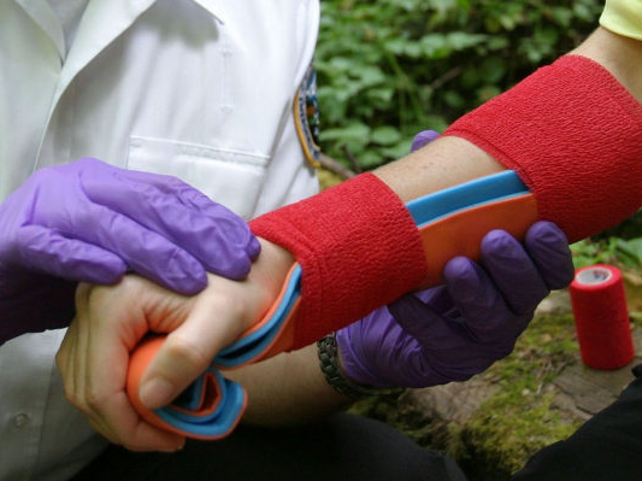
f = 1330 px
Q: Guess how far the purple latex glove at (x=459, y=314) is from the lens. A rough figure will do.
A: 36 inches
Q: Guess how far the red bandage wrap at (x=573, y=145) is from the lens. A rough figure will do.
A: 33 inches
Q: Guess how far the shirt pocket at (x=204, y=169) is from the lens. A rough figure will do.
A: 38 inches
